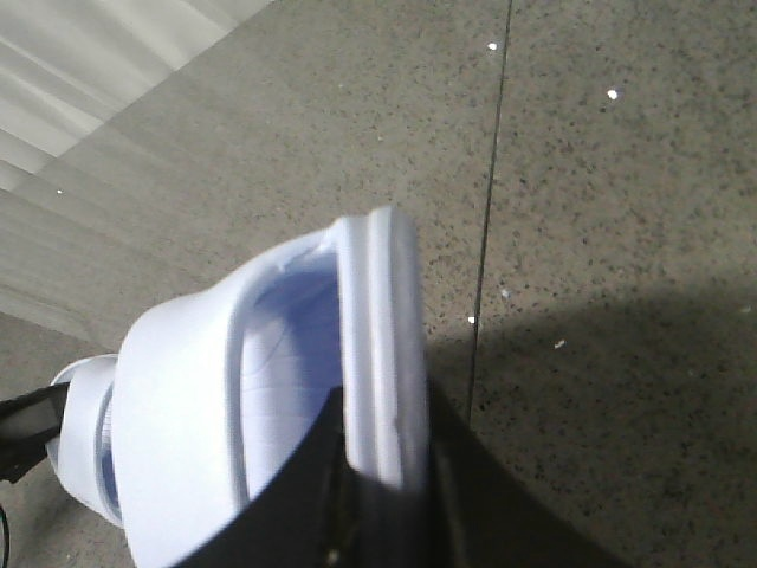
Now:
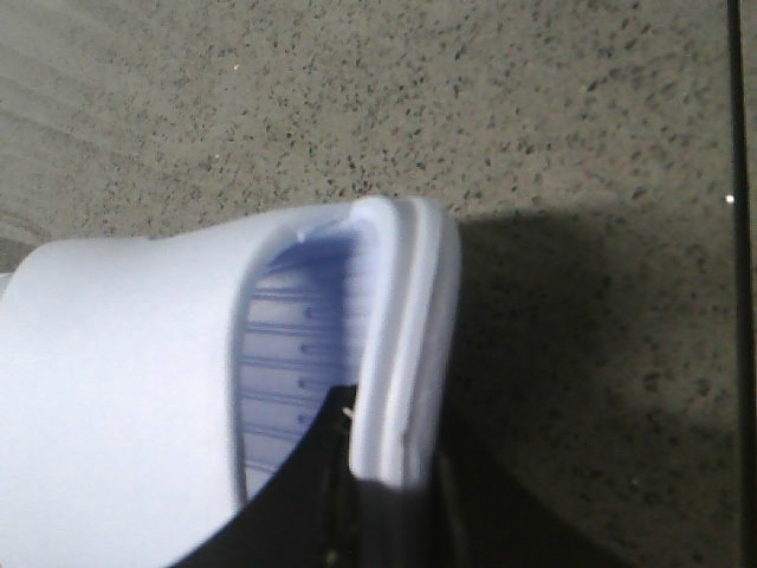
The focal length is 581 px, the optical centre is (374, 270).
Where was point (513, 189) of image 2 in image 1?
hidden
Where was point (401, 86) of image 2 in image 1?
hidden
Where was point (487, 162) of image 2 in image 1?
hidden
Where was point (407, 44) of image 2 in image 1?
hidden
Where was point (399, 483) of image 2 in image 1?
moved
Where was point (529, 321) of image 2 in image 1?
hidden
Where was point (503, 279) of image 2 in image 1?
hidden
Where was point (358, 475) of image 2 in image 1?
moved
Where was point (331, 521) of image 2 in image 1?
on the gripper
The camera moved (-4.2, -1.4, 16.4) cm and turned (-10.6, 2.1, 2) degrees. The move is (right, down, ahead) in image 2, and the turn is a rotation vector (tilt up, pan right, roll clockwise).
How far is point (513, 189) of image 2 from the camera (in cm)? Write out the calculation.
Match in image 1: hidden, so can't triangulate
Depth by eye ≈ 16.5 cm
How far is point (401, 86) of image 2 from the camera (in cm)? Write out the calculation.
Match in image 1: hidden, so can't triangulate
Depth by eye ≈ 20.6 cm
